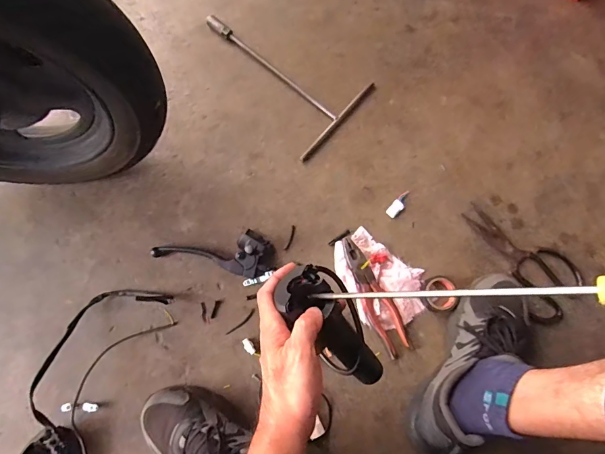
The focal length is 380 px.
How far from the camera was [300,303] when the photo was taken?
364 millimetres

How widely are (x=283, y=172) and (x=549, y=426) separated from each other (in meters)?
0.496

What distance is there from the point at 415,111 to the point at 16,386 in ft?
2.580

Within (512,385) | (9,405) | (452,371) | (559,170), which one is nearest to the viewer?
(512,385)

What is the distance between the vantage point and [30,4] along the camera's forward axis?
35.7 cm

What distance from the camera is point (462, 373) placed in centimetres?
48.6

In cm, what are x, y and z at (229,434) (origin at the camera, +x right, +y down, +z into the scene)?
(-9.1, 26.2, 46.2)

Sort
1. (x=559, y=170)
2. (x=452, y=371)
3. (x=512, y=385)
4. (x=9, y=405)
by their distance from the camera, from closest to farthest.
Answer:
(x=512, y=385)
(x=452, y=371)
(x=9, y=405)
(x=559, y=170)

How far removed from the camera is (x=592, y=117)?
75.1cm

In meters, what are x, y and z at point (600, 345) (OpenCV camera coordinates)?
(0.459, 0.184, 0.586)

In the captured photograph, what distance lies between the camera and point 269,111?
0.688 metres

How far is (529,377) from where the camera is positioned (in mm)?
437

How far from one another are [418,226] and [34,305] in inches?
24.70

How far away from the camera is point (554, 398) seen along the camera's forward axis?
1.263 feet

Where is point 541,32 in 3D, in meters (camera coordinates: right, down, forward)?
(0.465, -0.376, 0.781)

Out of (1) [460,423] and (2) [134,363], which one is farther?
(2) [134,363]

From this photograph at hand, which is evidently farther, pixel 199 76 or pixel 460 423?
pixel 199 76

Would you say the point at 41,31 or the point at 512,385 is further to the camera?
the point at 512,385

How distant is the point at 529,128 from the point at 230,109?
535 millimetres

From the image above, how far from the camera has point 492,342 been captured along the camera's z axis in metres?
0.496

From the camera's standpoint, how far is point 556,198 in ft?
2.245

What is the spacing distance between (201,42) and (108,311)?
1.642ft
